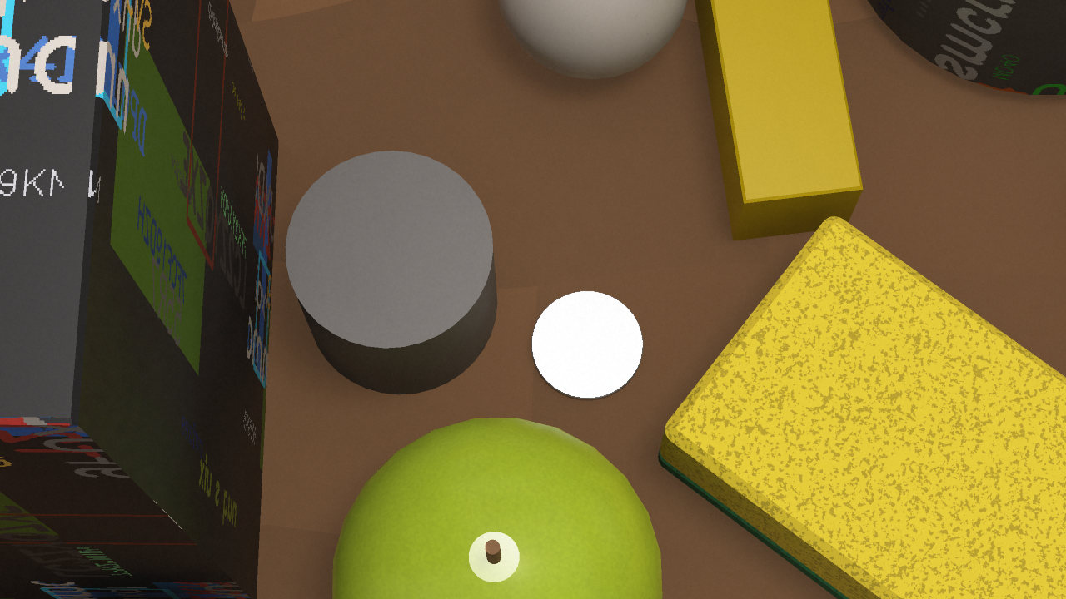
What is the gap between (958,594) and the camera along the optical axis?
36.7 centimetres

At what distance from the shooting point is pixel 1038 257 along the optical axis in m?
0.414

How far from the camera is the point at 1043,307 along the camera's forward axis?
0.411 meters

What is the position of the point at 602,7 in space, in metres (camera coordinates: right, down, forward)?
(0.014, -0.058, 0.393)

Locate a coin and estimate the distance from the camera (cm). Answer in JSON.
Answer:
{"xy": [587, 345], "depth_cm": 40.7}

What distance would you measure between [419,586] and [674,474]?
76 mm

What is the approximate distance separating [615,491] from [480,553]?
0.096ft

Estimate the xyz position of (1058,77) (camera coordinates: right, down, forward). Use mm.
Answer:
(108, -46, 409)

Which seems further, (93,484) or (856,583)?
(856,583)

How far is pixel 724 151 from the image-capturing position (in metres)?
0.411

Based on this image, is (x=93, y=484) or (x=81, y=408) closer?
(x=81, y=408)

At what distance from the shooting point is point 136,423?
0.279 meters

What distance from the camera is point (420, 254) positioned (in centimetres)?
37.7

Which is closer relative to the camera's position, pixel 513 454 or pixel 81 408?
pixel 81 408

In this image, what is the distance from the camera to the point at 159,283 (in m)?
0.294

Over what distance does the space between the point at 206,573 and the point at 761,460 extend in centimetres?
10.4

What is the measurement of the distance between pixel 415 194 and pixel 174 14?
86mm

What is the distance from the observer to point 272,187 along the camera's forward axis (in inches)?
16.26
